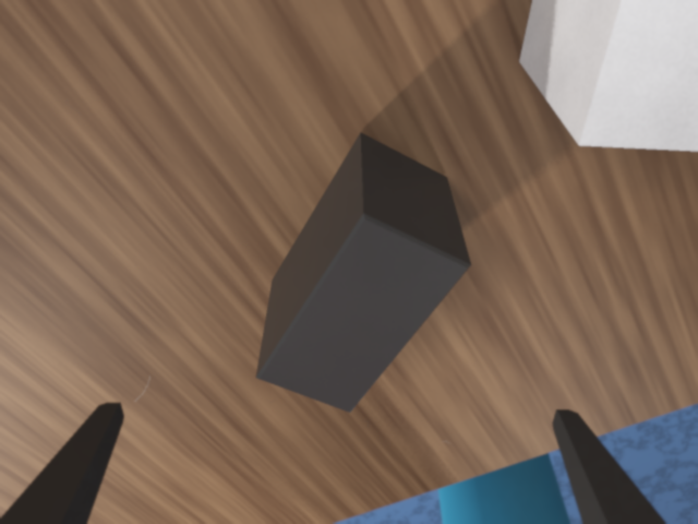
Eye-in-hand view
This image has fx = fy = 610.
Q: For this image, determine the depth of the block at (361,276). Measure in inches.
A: 6.5 in.
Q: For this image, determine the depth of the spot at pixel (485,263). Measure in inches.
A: 8.9 in.
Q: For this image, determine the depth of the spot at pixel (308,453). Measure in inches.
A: 11.4 in.
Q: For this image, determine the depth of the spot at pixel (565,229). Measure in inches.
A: 8.5 in.
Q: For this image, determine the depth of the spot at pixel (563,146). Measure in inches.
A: 7.8 in.
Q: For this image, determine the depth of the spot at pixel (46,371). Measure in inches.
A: 10.1 in.
